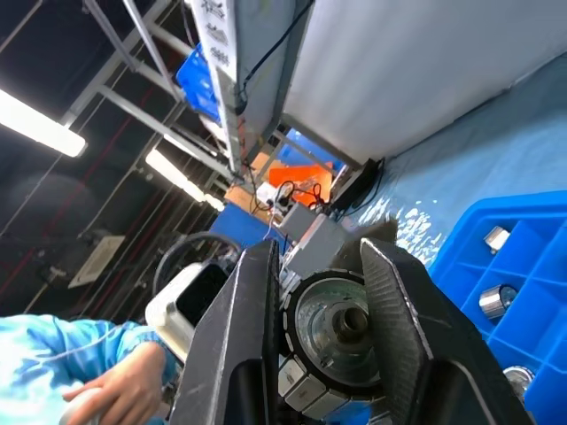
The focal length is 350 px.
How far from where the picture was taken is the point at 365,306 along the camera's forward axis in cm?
10.1

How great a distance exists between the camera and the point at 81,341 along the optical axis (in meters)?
0.700

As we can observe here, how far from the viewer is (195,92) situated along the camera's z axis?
795mm

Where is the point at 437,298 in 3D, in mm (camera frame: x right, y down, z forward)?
(32, 17, 69)

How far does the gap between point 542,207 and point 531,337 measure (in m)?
0.109

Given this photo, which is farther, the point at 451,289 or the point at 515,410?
the point at 451,289

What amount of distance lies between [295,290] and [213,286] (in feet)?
0.326

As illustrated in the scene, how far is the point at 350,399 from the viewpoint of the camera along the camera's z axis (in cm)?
8.5

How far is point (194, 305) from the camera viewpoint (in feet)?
0.586

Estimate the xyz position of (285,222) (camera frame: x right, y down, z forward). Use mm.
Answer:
(28, 35, 1136)

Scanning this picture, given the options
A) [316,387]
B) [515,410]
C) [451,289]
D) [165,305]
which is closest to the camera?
[515,410]

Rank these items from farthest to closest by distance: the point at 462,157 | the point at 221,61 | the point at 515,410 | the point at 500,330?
1. the point at 462,157
2. the point at 221,61
3. the point at 500,330
4. the point at 515,410

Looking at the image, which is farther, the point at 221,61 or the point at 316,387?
the point at 221,61

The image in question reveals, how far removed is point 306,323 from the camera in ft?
0.311

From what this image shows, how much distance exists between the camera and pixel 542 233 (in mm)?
305

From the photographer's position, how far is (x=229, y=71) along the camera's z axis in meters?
0.509

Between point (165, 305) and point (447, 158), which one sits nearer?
point (165, 305)

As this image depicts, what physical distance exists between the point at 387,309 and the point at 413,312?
1.2 centimetres

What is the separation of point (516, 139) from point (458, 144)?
187 mm

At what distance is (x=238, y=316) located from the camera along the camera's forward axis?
67mm

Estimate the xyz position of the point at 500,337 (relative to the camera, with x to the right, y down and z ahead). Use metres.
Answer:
(0.169, 0.095, 0.258)

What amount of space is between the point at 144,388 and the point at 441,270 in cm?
38.6

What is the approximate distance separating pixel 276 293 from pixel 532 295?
0.886 feet
